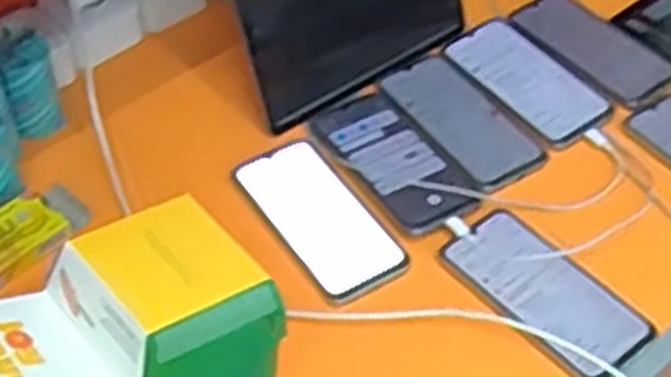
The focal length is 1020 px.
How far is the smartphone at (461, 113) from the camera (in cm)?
92.9
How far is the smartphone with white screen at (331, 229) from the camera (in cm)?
85.8
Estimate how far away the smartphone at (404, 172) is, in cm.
89.4
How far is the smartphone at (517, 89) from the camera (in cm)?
96.8
